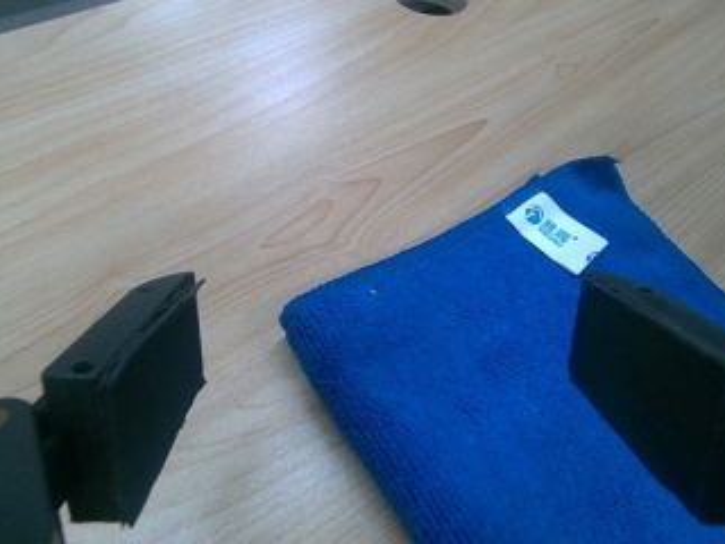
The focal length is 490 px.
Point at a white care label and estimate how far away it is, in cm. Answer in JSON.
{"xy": [560, 236], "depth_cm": 19.3}
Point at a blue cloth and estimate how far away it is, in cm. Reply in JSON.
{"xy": [427, 338], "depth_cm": 16.6}
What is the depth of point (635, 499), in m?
0.146
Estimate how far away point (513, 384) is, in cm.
16.5
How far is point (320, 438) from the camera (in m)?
0.152
